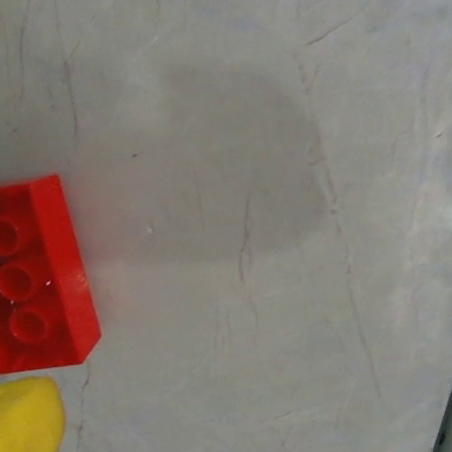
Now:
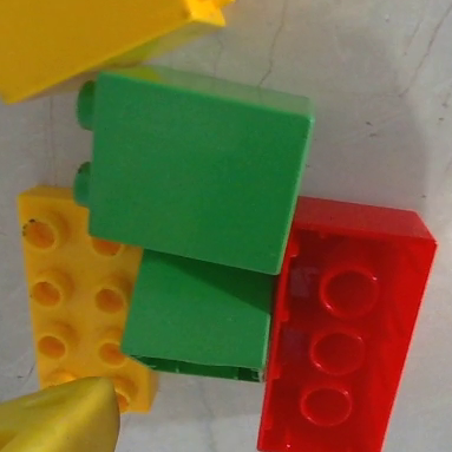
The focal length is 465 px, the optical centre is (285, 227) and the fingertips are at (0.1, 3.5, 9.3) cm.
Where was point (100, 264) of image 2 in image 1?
out of view
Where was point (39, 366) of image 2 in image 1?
out of view
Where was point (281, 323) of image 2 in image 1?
out of view
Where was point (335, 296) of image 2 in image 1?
out of view
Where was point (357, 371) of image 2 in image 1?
[37, 293]
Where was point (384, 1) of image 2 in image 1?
out of view
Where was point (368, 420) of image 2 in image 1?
[63, 331]
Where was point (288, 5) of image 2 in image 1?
out of view
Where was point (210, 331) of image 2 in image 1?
out of view
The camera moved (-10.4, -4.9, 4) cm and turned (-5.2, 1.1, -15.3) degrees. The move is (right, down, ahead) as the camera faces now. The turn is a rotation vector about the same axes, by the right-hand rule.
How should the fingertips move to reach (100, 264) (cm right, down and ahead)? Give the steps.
Match in image 1: out of view, so can't triangulate
Depth by eye ≈ 11.3 cm
Right of the camera = (x − centre x) × depth ÷ focal length = (100 − 285) × 11.3 ÷ 465 = -4.5 cm
Down from the camera = (y − centre y) × depth ÷ focal length = (264 − 227) × 11.3 ÷ 465 = 0.9 cm
Offset = (right, down, depth) − fingertips = (-4.5, 0.9, 11.3) − (0.1, 3.5, 9.3) = (-4.6, -2.6, 2.0) cm
Is that point where the fingertips would close? no
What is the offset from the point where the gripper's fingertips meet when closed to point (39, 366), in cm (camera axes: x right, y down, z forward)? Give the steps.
Match in image 1: out of view, so can't triangulate
Depth by eye ≈ 12.7 cm
Right of the camera = (x − centre x) × depth ÷ focal length = (39 − 285) × 12.7 ÷ 465 = -6.7 cm
Down from the camera = (y − centre y) × depth ÷ focal length = (366 − 227) × 12.7 ÷ 465 = 3.8 cm
Offset = (right, down, depth) − fingertips = (-6.7, 3.8, 12.7) − (0.1, 3.5, 9.3) = (-6.8, 0.3, 3.4) cm
Is that point where the fingertips would close? no
